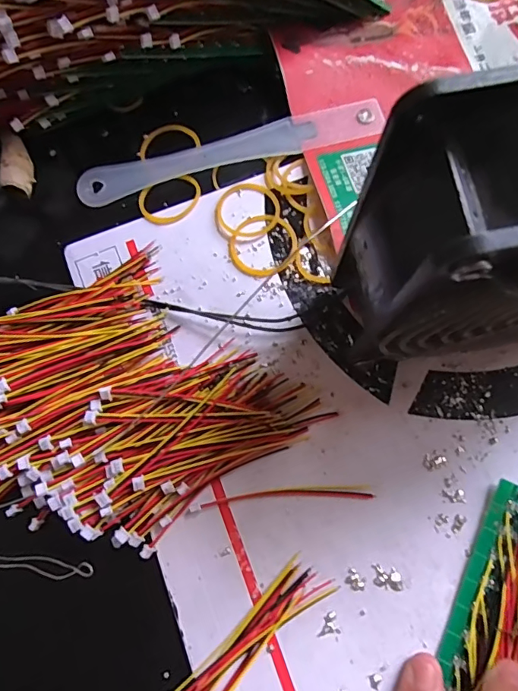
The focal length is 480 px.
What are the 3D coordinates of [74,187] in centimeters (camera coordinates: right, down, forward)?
(-9.2, -7.9, 23.7)

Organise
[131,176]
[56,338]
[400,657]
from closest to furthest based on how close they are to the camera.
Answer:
[400,657]
[56,338]
[131,176]

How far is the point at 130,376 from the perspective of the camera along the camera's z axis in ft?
0.673

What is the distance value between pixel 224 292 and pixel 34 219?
0.103 metres

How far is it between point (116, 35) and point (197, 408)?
0.544 ft

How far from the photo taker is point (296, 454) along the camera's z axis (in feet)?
0.644

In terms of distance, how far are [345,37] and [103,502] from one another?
25.2cm

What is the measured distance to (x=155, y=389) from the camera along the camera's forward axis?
0.202 meters

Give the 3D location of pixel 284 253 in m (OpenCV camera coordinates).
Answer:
(0.012, -0.043, 0.221)

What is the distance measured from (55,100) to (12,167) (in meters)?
0.038

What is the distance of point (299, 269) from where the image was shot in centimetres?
21.8

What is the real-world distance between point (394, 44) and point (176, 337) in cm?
18.9

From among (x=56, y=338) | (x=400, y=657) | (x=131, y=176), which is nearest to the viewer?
(x=400, y=657)

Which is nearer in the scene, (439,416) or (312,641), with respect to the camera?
(312,641)

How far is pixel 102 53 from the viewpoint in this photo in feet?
0.701

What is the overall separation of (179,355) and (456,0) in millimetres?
238

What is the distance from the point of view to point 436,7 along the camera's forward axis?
0.254 metres

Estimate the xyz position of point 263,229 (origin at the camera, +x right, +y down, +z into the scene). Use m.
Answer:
(0.002, -0.055, 0.225)

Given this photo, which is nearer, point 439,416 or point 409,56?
point 439,416

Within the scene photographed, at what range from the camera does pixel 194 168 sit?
23.8 centimetres

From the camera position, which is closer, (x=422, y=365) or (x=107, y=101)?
(x=422, y=365)

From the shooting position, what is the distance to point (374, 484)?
19.2 cm

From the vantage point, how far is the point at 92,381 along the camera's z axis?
201 millimetres
